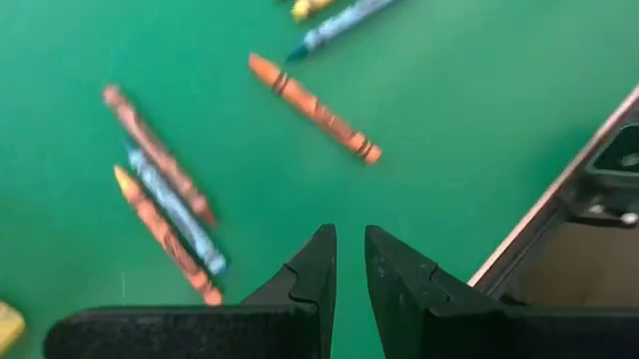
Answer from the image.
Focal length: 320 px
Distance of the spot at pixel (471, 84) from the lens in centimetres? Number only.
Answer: 20.4
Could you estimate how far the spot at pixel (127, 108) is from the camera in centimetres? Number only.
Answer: 17.0
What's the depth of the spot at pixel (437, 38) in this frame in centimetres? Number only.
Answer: 19.8
